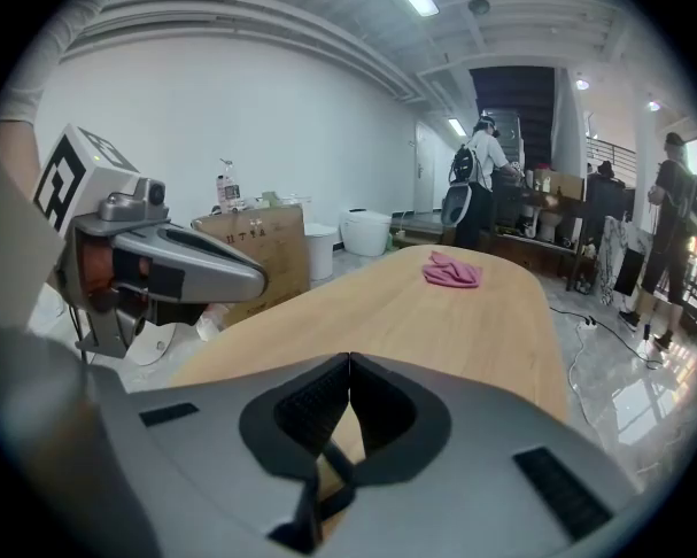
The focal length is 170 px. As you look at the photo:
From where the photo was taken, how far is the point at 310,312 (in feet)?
1.038

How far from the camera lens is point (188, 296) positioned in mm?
89

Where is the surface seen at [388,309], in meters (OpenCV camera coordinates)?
(0.076, 0.058, 0.319)

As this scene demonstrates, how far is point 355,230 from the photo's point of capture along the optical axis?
1864 millimetres

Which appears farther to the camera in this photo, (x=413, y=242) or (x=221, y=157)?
(x=413, y=242)

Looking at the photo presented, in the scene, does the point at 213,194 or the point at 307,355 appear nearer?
the point at 307,355

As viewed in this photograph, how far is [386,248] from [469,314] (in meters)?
1.833

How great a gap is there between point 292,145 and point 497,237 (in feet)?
7.457

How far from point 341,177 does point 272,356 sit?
2.141 metres

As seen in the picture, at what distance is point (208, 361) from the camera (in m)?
0.205

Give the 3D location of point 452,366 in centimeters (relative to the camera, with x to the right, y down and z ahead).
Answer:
(13.8, 11.8, 19.6)

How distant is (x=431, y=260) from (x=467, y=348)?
37.5cm

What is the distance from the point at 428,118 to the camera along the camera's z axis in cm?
286.7

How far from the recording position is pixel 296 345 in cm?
24.8

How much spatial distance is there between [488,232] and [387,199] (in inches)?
62.57

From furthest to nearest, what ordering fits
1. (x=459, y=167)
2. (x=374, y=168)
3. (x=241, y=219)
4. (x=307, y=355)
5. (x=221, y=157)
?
(x=374, y=168), (x=459, y=167), (x=221, y=157), (x=241, y=219), (x=307, y=355)

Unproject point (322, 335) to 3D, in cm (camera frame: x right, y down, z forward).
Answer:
(-4.2, 9.0, 26.5)

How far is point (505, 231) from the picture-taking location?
1.459 meters

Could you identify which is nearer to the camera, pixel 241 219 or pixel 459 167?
pixel 241 219

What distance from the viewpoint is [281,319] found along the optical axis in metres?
0.299

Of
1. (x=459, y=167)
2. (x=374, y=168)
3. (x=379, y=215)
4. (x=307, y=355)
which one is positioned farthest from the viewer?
(x=374, y=168)

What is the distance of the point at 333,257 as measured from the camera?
6.365 feet

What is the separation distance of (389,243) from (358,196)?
0.786 metres
